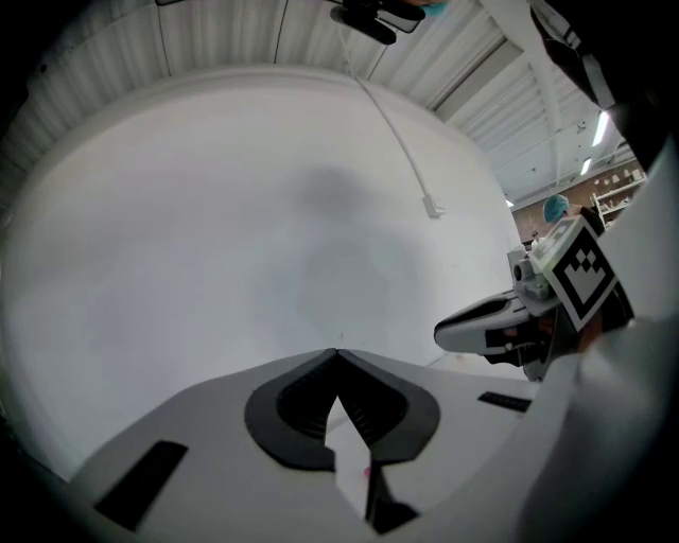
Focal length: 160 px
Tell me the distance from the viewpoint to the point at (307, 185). 0.43 m.
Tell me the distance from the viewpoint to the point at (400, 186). 0.56 m.
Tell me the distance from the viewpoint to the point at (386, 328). 0.44 m.
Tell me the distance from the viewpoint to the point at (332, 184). 0.46 m.
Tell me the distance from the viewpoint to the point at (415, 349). 0.46 m.
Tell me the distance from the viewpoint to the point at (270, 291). 0.35 m.
